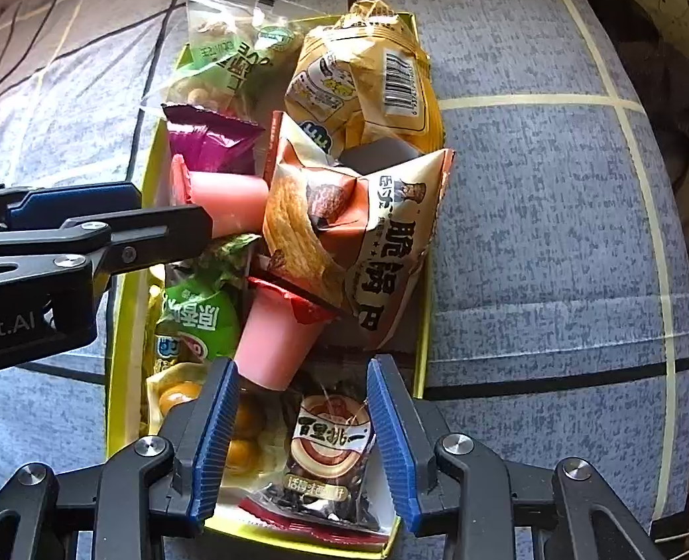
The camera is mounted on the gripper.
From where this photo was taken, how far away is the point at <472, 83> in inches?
8.5
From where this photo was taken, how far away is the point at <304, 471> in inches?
6.3
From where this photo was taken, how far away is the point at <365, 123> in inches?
6.5
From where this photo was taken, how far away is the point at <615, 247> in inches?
7.1
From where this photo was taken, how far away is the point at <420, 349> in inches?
6.5
